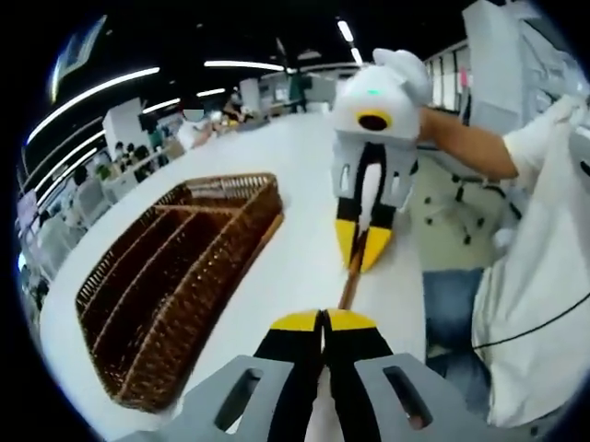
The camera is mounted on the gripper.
How much distance separates the camera from pixel (434, 177) (mm)? By my estimate, pixel (434, 177) is 1835 mm from the camera.
Say which is more distant from the camera: pixel (369, 295) or pixel (425, 157). Between pixel (425, 157) and pixel (369, 295), the one that lies farther from the camera is pixel (425, 157).
Quick one: depth of pixel (249, 210) (mm)? Along the camera's viewing axis, pixel (249, 210) is 219 mm out.
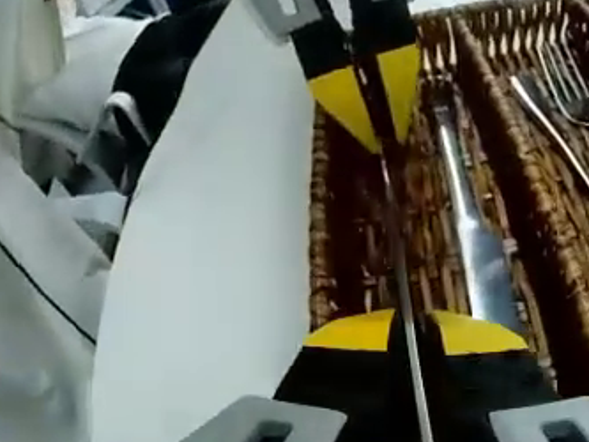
How much distance separates the camera from pixel (402, 20) (mm)? By my estimate, pixel (402, 20) is 140 mm from the camera.
Say which is more distant from the camera: pixel (294, 165) or pixel (137, 68). Between pixel (137, 68) and pixel (294, 165), the one that lies farther from the camera is pixel (137, 68).
Quick one: depth of pixel (345, 264) (mm)? Along the camera's viewing axis, pixel (345, 264) is 163 mm out.
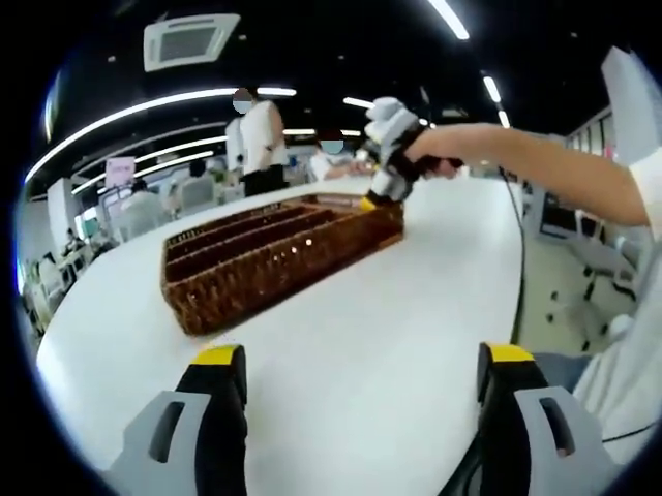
How much distance separates the camera from pixel (358, 273) (mm)? By my estimate, pixel (358, 273) is 235 mm from the camera.
Say which is more distant from the camera: pixel (319, 249) or pixel (423, 169). Between pixel (423, 169) and pixel (319, 249), the one that lies farther from the camera is pixel (423, 169).
Quick one: depth of pixel (380, 197) (mm)? Along the camera's viewing axis, pixel (380, 197) is 295 mm out.
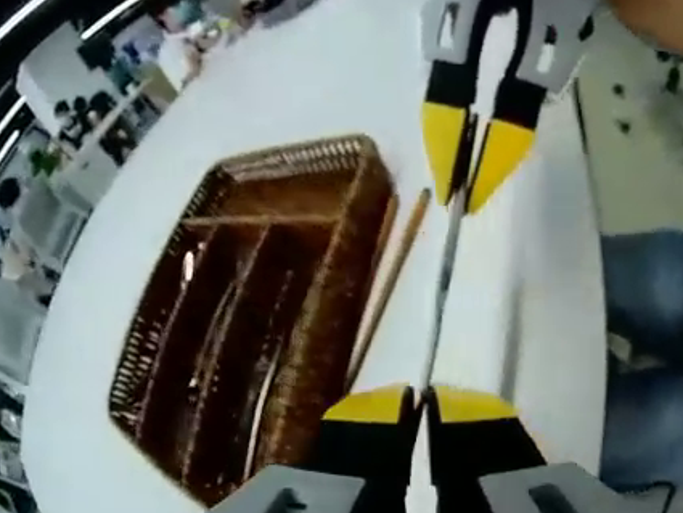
How much distance separates the camera from pixel (550, 248) (mm)? By my estimate, pixel (550, 248) is 226 mm from the camera.
Say which is more distant from the camera: pixel (383, 254) or pixel (352, 39). Between pixel (352, 39) and pixel (383, 254), the one that lies farther from the camera is pixel (352, 39).
Quick one: depth of pixel (619, 425) (mm)? Along the camera's viewing axis, pixel (619, 425) is 261 mm out.
